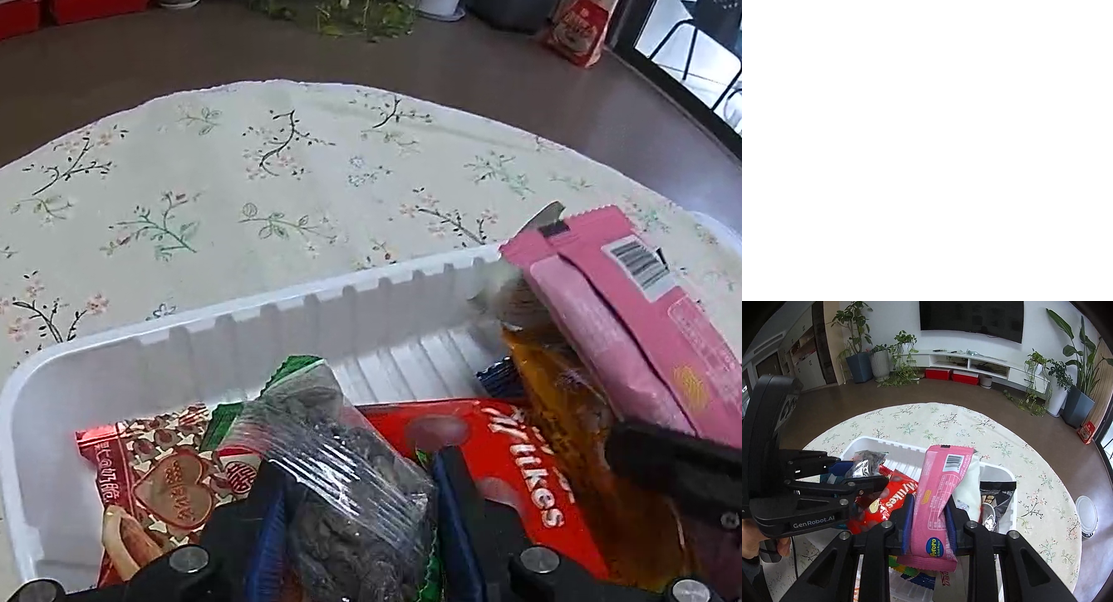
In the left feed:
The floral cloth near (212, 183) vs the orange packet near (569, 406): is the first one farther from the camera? yes
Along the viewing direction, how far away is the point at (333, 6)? approx. 156.5cm
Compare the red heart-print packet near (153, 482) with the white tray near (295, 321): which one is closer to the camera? the red heart-print packet
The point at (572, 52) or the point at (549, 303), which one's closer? the point at (549, 303)
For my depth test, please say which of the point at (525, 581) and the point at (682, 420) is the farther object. the point at (682, 420)
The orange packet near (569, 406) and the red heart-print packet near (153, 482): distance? approx. 12.0cm
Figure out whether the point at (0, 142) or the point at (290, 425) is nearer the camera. the point at (290, 425)
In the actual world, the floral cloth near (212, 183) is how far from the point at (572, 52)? approx. 211.0cm
